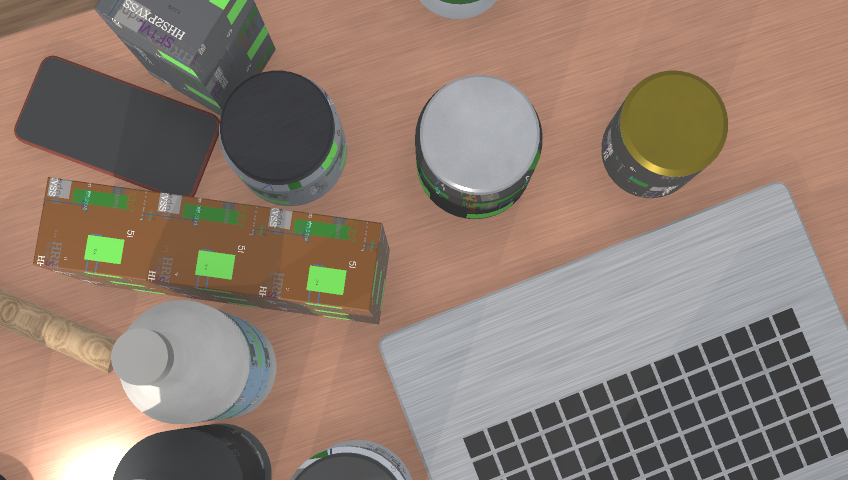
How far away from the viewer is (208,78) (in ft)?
2.965

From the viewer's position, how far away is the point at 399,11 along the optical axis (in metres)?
1.035

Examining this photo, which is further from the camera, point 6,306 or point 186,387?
point 6,306

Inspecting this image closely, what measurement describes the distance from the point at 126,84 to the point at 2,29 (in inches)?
36.06

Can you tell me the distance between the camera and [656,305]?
0.996 metres

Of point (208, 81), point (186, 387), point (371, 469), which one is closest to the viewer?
point (186, 387)

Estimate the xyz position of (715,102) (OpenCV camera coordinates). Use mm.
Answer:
(199, -94, 914)

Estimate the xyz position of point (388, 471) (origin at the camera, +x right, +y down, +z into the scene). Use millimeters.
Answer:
(-23, 147, 849)

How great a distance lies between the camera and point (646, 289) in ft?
3.273

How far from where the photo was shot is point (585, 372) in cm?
99.1

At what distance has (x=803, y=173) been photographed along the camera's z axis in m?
1.019

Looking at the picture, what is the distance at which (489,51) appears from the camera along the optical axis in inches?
40.58

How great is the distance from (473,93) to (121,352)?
1.049ft

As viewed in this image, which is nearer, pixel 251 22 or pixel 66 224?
pixel 66 224

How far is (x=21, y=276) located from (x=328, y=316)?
0.776ft

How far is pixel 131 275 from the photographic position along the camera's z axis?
84.9cm

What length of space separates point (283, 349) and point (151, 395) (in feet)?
0.756

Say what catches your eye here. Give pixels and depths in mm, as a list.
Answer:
- jar (477, 146): 901 mm
- phone (117, 127): 1017 mm
